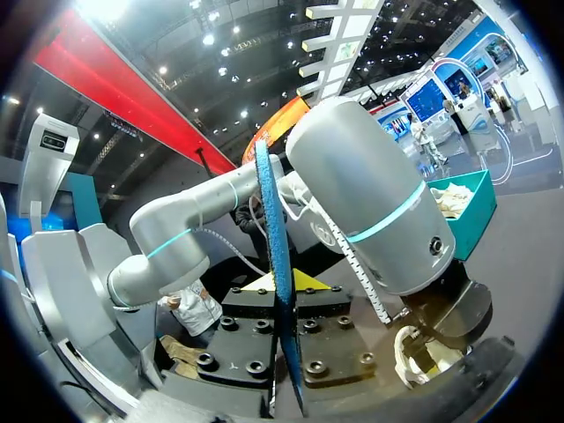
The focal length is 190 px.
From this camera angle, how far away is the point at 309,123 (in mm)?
142

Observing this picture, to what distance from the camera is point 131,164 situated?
4573 millimetres

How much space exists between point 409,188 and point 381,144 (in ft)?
0.137

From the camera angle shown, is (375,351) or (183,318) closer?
(375,351)

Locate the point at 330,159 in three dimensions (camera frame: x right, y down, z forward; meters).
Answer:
(0.034, -0.033, 0.136)

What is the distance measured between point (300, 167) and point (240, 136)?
7084 mm

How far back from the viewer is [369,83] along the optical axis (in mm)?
6096

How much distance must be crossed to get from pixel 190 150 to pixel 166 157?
103.5cm

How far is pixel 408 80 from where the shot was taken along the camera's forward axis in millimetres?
5692

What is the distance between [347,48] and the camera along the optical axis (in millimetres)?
4515

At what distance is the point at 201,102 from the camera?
4.545 m

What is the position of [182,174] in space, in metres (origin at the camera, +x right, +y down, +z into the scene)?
(-3.656, -1.003, 5.856)

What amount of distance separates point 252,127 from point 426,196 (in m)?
7.137

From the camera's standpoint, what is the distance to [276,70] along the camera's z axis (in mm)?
4709

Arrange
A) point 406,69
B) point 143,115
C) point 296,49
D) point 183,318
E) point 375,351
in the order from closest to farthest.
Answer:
1. point 375,351
2. point 183,318
3. point 143,115
4. point 296,49
5. point 406,69

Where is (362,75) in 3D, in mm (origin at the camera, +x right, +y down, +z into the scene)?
(3077, -5144, 5764)

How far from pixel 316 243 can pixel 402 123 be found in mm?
6325

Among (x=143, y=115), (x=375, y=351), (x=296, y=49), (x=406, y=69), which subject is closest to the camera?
(x=375, y=351)

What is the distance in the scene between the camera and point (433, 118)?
16.492 feet

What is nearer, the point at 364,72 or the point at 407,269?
the point at 407,269

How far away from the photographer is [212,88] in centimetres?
430.8

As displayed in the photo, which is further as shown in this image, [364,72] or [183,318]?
[364,72]

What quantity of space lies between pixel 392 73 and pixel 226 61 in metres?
7.044
